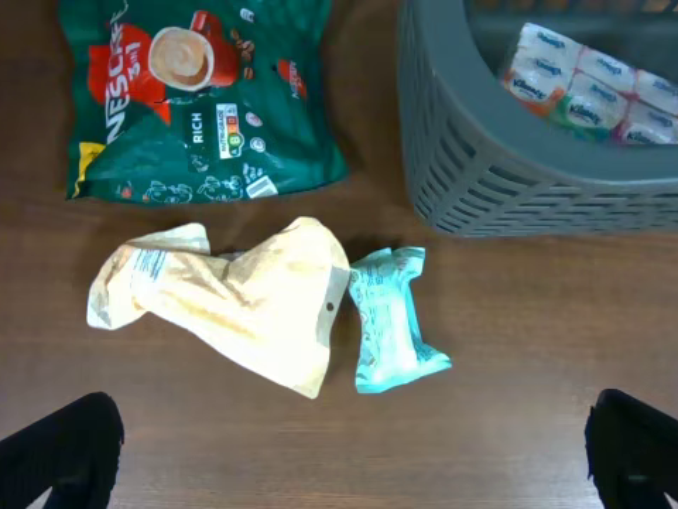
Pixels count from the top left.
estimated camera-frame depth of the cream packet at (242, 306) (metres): 0.39
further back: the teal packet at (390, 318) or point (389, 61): point (389, 61)
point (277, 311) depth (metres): 0.39
